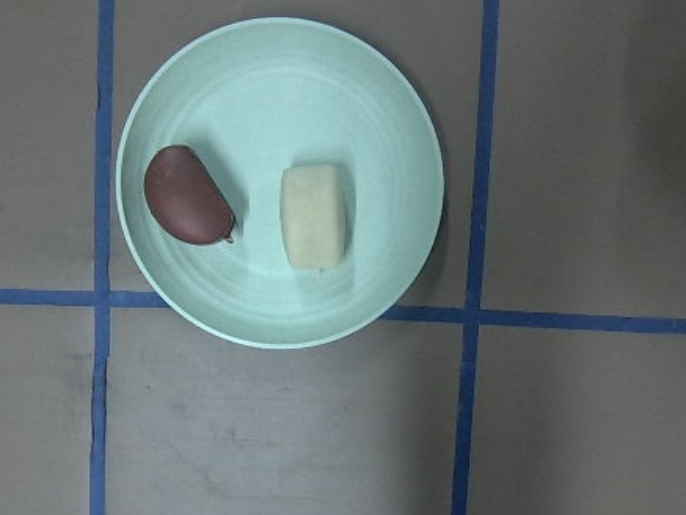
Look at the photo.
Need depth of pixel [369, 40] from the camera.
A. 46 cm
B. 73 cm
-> A
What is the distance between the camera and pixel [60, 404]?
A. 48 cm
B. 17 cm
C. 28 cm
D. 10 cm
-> A
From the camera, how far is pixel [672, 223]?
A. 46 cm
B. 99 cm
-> A
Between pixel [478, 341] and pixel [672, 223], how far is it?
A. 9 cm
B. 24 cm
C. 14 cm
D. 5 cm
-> C
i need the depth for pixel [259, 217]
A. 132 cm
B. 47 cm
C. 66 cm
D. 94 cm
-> B
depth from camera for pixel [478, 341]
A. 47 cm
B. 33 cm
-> A
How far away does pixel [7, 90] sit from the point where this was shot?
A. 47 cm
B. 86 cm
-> A
